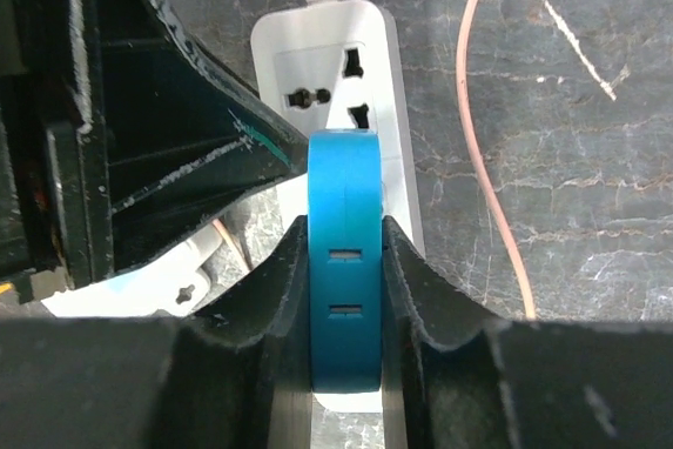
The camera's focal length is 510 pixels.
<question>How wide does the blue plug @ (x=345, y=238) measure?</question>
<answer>0.7 inches</answer>
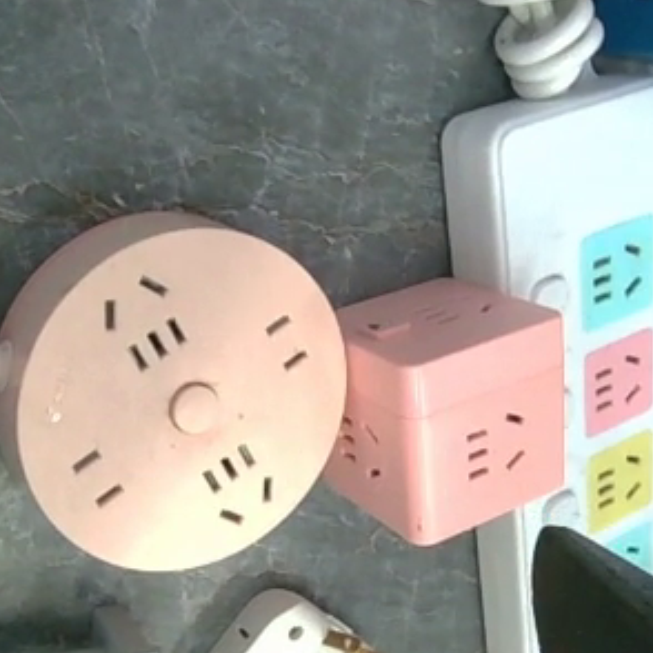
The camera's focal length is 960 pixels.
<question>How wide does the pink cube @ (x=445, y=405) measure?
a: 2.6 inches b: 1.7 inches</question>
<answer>a</answer>
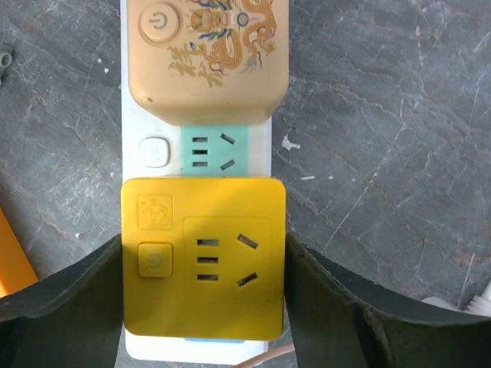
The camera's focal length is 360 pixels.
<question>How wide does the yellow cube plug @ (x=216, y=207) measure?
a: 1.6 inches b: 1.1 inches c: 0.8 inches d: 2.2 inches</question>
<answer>d</answer>
